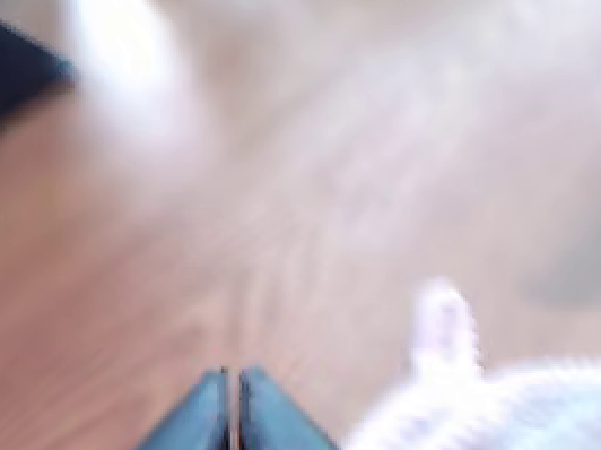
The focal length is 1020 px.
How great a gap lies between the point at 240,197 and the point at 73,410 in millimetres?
119

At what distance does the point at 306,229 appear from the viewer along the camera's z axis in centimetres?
41.5

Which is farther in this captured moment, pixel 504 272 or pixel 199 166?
pixel 199 166

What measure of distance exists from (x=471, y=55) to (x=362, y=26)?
5.7cm

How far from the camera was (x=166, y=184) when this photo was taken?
17.24 inches

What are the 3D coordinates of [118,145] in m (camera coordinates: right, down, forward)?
(-0.082, -0.036, 0.456)

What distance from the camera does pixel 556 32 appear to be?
19.61 inches

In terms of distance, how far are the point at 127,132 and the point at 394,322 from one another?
0.527 feet

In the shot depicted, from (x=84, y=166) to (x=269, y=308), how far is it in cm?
11.9

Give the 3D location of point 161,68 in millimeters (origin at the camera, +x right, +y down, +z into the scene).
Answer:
(-68, -77, 496)

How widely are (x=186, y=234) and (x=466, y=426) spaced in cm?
13.7

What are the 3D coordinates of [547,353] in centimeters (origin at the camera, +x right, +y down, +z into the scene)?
(8.5, 4.4, 36.8)

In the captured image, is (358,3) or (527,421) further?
(358,3)

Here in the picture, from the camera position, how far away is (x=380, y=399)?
35.7 centimetres

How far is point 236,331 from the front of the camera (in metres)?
0.380

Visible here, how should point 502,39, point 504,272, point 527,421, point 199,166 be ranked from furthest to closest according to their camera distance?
point 502,39 > point 199,166 > point 504,272 > point 527,421

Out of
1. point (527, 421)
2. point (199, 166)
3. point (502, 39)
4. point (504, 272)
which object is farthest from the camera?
point (502, 39)

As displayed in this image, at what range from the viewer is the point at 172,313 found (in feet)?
1.271

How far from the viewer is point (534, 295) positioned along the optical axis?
1.273ft

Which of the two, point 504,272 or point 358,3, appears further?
point 358,3

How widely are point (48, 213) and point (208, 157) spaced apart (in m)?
0.075

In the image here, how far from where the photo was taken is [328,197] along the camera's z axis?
0.428 m

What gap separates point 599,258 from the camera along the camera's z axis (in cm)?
39.8
